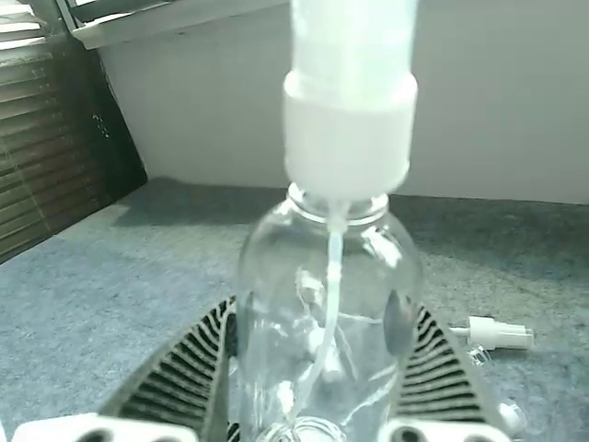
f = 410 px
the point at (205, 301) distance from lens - 0.405 m
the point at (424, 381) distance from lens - 0.090 m
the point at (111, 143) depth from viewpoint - 0.718 m
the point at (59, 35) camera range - 0.627 m
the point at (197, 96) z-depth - 0.615 m
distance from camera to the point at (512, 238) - 0.388 m
